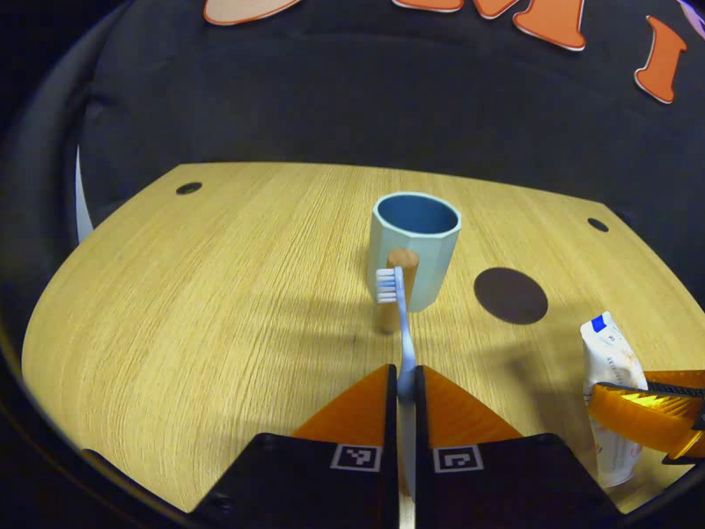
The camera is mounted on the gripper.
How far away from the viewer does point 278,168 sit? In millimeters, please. It's roughly 573 mm from the lens.
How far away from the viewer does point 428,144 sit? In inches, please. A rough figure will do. It's about 20 in away.
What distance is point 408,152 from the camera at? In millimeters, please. It's 527 mm away.
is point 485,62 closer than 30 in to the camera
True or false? true
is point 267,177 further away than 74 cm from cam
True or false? false
